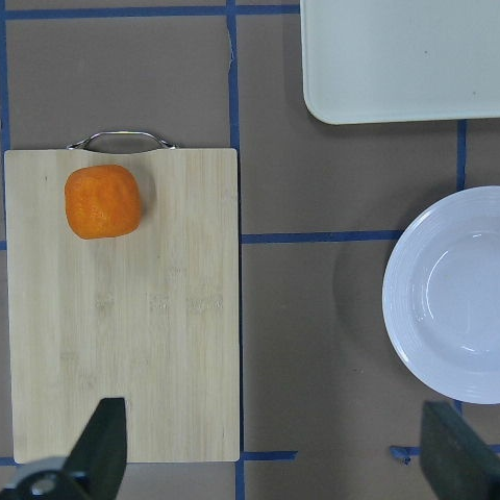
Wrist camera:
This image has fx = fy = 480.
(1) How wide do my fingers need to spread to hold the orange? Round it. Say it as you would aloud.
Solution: seven centimetres
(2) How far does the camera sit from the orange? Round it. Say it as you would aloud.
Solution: forty-three centimetres
